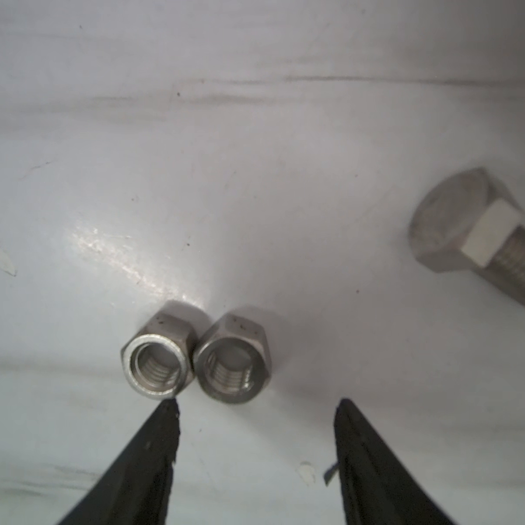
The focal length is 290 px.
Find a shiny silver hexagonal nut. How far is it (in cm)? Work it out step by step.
Pixel: (231, 358)
Edge pixels: (198, 343), (270, 377)
Span in the image = sqrt((270 - 198)**2 + (377 - 343)**2) = 80 px
Real span ~ 2.6 cm
Depth = focal length * real span / span in the image = 290 * 2.6 / 80 = 9.4 cm
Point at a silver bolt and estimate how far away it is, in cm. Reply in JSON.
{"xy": [467, 232], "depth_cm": 6.9}
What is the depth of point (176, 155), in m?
0.093
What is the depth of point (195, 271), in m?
0.101
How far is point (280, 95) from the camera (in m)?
0.087
